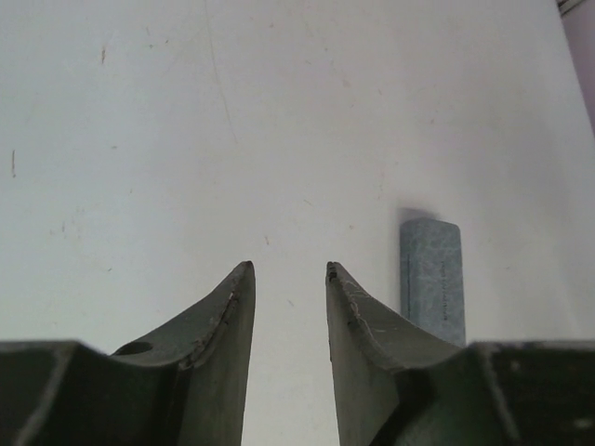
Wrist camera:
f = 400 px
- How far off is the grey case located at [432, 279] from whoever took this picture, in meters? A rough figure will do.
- Roughly 0.45 m.
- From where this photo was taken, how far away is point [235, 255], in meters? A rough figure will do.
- Around 0.41 m.
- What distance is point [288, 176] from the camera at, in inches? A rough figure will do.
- Its depth is about 18 in.
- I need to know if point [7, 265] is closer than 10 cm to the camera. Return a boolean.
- false
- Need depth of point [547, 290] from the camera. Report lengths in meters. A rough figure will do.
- Looks like 0.57 m.
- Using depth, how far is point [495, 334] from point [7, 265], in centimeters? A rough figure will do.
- roughly 54 cm
